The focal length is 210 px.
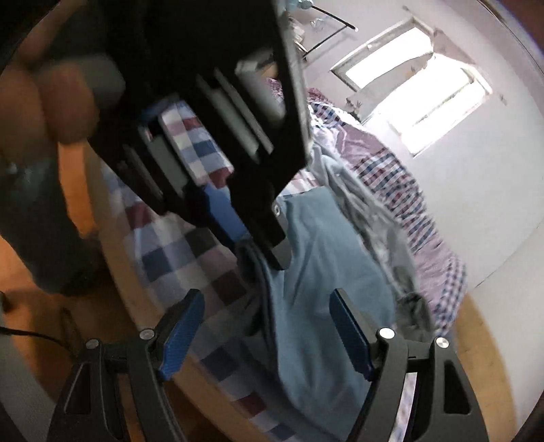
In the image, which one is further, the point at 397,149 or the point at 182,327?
the point at 397,149

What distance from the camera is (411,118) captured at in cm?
114.5

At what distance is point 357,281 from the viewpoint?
0.827 ft

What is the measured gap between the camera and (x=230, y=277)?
18.5 cm

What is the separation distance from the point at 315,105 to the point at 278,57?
3.874 feet

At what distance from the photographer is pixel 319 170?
542mm

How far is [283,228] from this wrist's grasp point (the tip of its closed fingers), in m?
0.045

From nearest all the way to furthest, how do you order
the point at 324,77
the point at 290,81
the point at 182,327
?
the point at 290,81, the point at 182,327, the point at 324,77

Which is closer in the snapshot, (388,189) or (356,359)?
(356,359)

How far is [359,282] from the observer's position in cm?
25.4

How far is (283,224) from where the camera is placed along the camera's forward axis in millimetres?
113

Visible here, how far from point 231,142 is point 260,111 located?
1.8cm

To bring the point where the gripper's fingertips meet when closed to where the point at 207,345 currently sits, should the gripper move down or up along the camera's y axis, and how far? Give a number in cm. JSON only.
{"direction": "down", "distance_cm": 5.5}

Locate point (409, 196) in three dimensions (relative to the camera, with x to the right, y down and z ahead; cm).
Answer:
(74.7, -20.9, 91.3)

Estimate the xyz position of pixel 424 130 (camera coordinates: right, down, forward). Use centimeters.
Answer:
(119.7, -81.1, 111.7)

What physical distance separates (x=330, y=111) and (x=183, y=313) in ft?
3.929

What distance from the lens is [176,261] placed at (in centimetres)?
17.4

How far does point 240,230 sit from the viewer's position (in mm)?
124

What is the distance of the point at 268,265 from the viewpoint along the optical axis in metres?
0.125

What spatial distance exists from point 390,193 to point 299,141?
1.044 metres

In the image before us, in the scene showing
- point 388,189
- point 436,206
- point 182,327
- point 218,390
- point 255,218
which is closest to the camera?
point 182,327

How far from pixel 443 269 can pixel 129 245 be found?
1.191 meters

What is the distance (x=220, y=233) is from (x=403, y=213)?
1.069 meters

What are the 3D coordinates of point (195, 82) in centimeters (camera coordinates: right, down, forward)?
(-2.7, -5.7, 5.8)

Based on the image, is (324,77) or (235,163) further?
(324,77)

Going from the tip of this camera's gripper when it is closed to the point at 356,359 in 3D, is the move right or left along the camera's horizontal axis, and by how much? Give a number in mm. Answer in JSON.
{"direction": "right", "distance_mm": 35}

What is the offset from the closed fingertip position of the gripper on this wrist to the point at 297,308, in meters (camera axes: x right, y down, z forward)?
(0.025, 0.029, 0.051)
